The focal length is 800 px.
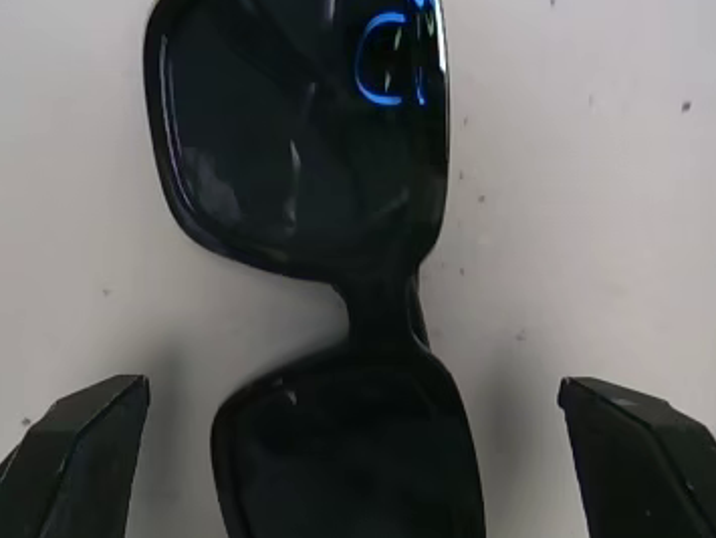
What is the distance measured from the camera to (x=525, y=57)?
0.543ft

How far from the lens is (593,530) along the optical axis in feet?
0.380

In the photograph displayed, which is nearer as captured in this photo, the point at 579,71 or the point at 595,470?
the point at 595,470

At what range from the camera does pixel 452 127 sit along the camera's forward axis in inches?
6.48

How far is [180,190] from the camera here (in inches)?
5.72

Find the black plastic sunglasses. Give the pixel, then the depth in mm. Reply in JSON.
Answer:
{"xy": [331, 401], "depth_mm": 150}

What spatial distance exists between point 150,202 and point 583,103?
0.089m

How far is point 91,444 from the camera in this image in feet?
0.323

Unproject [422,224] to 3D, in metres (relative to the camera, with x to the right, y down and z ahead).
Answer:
(0.011, -0.008, 0.144)

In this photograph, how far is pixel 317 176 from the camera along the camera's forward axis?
5.61 inches

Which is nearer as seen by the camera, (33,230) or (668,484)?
(668,484)

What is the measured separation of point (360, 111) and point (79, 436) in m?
0.073

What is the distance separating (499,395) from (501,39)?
0.075 m

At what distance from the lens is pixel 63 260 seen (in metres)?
0.148

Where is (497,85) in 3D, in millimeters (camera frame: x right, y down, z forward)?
(27, -36, 165)

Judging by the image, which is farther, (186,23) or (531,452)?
(531,452)

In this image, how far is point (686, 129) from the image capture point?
0.586 feet

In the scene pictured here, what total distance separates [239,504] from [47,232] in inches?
2.60
